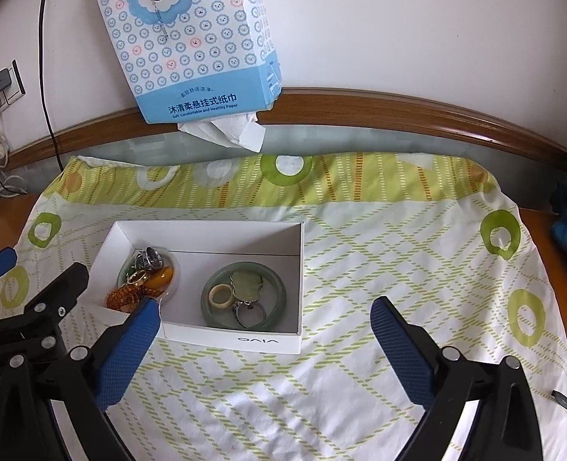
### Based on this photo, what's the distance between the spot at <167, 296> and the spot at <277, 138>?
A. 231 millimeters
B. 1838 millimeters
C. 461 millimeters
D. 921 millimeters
A

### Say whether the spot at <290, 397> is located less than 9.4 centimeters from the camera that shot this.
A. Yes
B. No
B

